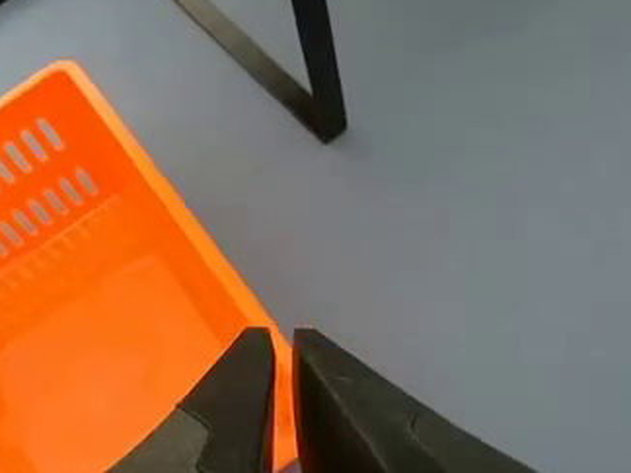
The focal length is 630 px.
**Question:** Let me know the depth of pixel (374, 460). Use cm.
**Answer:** 6.4

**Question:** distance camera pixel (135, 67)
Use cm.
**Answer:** 28.1

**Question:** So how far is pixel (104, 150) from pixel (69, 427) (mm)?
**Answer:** 97

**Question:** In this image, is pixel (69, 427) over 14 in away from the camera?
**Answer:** No

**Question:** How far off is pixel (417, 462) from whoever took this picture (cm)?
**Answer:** 6.4

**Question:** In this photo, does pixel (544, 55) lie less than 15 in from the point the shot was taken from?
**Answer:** Yes

